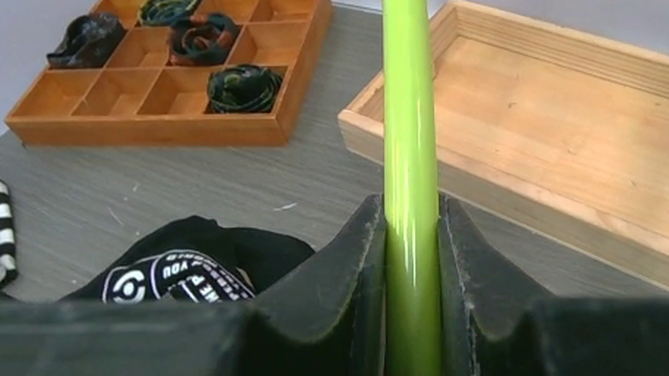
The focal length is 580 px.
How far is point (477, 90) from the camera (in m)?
0.678
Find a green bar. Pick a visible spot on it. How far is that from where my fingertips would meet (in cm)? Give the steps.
Where the fingertips would meet: pixel (412, 209), depth ≈ 14.9 cm
Green bar: pixel (407, 44), depth ≈ 14.2 cm
Forward = object depth - fingertip depth = 14.2 - 14.9 = -0.7 cm
Right of the fingertips ≈ -0.1 cm
Down from the fingertips ≈ -4.1 cm
Total distance = √(forward² + right² + down²) = √((-0.7)² + (-0.1)² + (-4.1)²) = 4.2 cm
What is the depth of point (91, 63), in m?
0.734
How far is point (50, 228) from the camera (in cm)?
62.4
